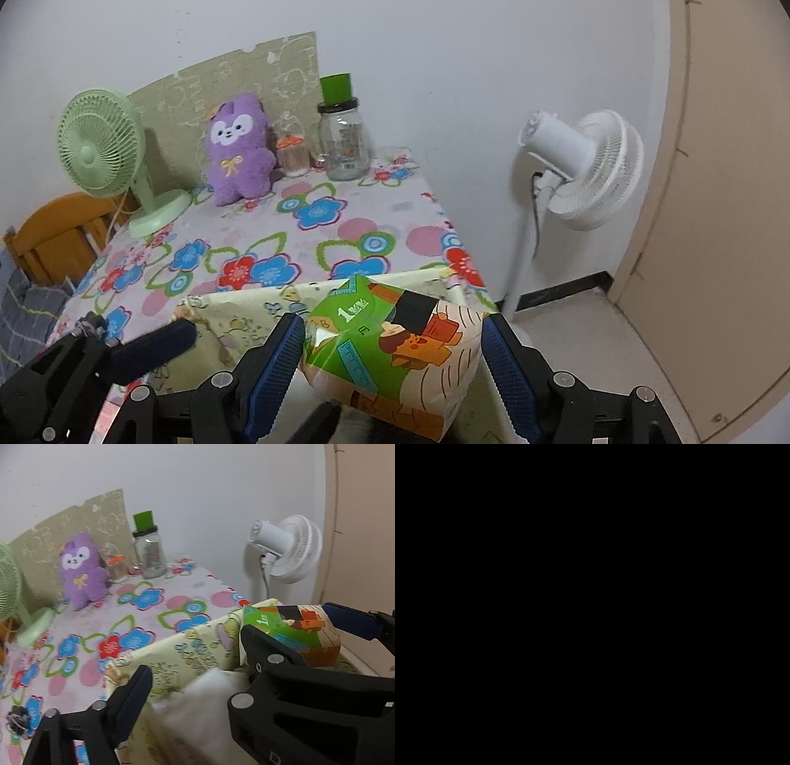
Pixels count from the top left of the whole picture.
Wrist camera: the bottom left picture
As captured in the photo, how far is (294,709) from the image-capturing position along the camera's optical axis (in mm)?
46

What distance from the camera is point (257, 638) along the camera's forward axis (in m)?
0.095

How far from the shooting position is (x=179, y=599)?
40.9 centimetres

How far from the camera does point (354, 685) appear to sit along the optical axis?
0.140ft

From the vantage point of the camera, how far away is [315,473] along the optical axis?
680 millimetres

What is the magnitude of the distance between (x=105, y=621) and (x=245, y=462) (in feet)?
2.424

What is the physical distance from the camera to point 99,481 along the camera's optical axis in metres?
0.425

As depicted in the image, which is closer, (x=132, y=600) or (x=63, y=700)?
(x=63, y=700)

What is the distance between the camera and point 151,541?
467mm

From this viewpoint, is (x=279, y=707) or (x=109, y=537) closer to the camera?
(x=279, y=707)

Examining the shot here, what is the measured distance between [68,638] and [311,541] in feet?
2.500

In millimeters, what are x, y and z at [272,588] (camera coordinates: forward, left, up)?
(1005, -424, 99)

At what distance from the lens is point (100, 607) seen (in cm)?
44.2

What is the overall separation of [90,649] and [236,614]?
0.965 ft

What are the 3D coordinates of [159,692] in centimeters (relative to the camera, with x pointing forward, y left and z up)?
(19.1, 4.5, -9.8)

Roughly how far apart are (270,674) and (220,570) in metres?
0.742

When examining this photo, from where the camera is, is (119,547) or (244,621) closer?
(244,621)
